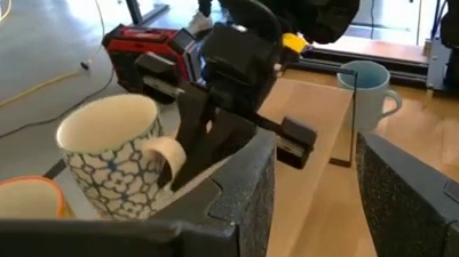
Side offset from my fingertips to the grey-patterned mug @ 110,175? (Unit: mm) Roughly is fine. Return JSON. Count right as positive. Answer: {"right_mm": -146}
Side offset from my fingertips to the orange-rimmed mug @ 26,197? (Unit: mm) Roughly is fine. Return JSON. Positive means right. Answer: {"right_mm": -199}
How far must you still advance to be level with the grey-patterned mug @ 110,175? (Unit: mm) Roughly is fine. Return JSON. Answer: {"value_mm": 154}
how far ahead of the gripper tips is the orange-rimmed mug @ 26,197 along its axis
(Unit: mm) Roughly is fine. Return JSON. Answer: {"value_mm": 130}
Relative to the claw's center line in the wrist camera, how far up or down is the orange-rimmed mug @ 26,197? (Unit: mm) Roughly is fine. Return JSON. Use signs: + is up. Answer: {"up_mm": -119}
